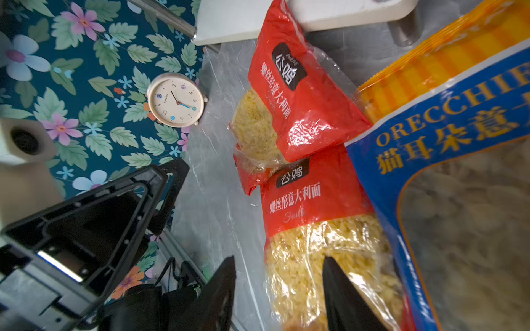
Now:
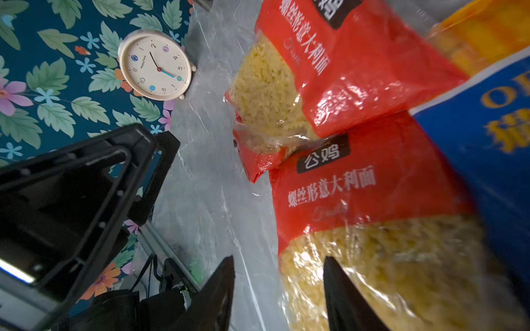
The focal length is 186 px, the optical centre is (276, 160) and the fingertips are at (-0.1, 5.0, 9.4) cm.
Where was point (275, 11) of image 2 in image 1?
[258, 72]
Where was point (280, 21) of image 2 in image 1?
[261, 79]
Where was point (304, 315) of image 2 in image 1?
[279, 293]
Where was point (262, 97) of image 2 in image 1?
[253, 129]
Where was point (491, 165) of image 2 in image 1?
[376, 182]
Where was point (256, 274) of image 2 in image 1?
[253, 270]
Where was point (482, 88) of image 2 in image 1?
[377, 133]
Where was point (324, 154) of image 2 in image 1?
[293, 174]
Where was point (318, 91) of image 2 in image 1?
[285, 130]
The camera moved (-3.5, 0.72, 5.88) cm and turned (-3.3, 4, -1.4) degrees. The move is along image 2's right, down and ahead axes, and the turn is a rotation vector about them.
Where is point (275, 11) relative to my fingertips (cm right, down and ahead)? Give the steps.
Same point in image 1: (258, 72)
Lens distortion: small
Without the rotation = (258, 72) rotated by (3.3, -4, 1.4) degrees = (246, 57)
Parallax in y = 57 - 11 = 46 px
Pixels from centre = 57 - 160 = -103 px
Depth = (focal length × move down - pixels from centre × move ahead) / parallax = (186 × 0.72 - (-103) × 5.88) / 46 = (133.92 - (-605.64)) / 46 = 739.56 / 46 = 16.1 cm
Right of the camera ≈ -0.1 cm
Down from the camera ≈ -12.1 cm
Offset = (right, down, depth) - fingertips = (-0.1, -12.1, 16.1) - (-0.1, 5.0, 9.4) = (0.0, -17.1, 6.7) cm
Would the fingertips close on that exact spot? no
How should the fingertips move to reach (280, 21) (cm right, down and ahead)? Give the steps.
Same point in image 1: (261, 79)
Lens distortion: small
Without the rotation = (261, 79) rotated by (3.3, -4, 1.4) degrees = (249, 65)
Parallax in y = 65 - 21 = 44 px
Pixels from centre = 65 - 160 = -95 px
Depth = (focal length × move down - pixels from centre × move ahead) / parallax = (186 × 0.72 - (-95) × 5.88) / 44 = (133.92 - (-558.6)) / 44 = 692.52 / 44 = 15.7 cm
Right of the camera ≈ 0.2 cm
Down from the camera ≈ -11.0 cm
Offset = (right, down, depth) - fingertips = (0.2, -11.0, 15.7) - (-0.1, 5.0, 9.4) = (0.3, -16.0, 6.3) cm
Would the fingertips close on that exact spot? no
